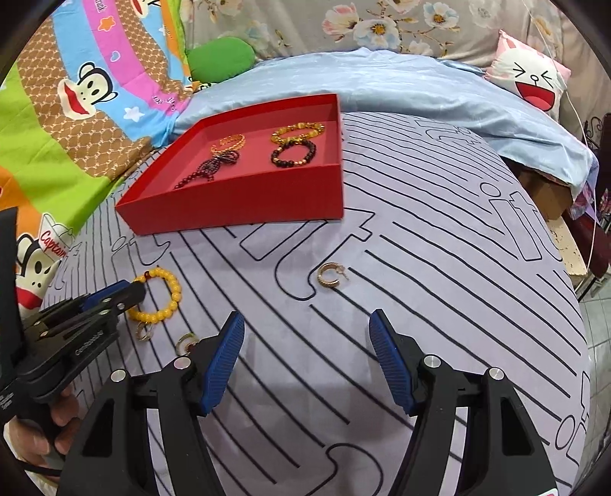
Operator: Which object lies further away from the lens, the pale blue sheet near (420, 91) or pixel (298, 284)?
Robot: pale blue sheet near (420, 91)
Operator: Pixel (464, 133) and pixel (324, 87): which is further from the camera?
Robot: pixel (324, 87)
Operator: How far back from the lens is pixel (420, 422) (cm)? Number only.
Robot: 4.9
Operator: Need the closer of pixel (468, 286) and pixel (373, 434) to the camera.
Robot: pixel (373, 434)
